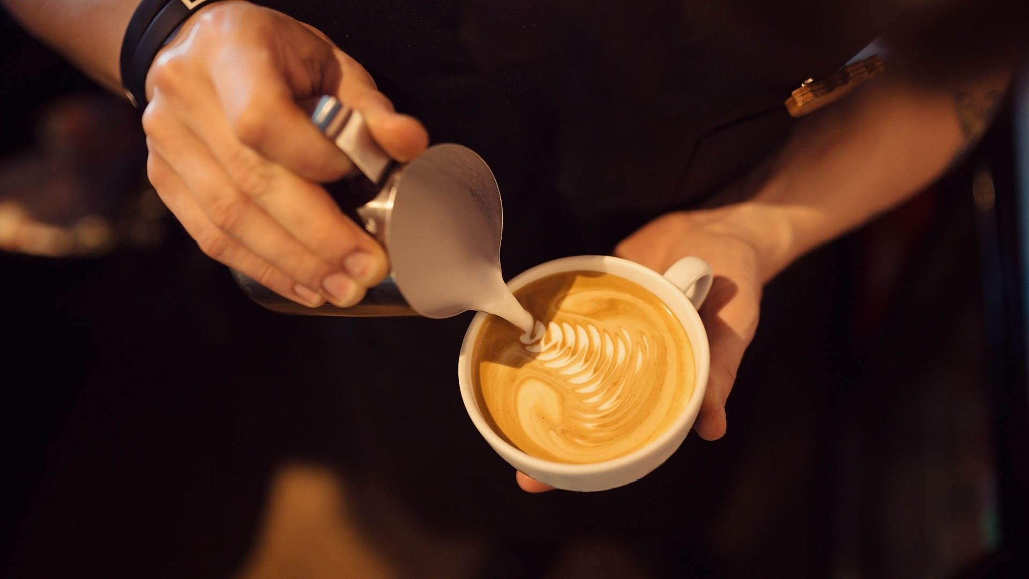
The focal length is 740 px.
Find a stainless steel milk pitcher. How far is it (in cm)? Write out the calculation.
Position in the image: (411, 223)
Edge pixels: (403, 314), (426, 149)
Size in pixels = sqrt((426 - 403)^2 + (314 - 149)^2) = 167 px
Actual size: about 6.8 cm
Depth = focal length * actual size / size in pixels = 740 * 6.8 / 167 = 30.1 cm
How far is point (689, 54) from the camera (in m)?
0.35
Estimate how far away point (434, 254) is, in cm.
30.8
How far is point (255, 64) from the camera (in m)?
0.27
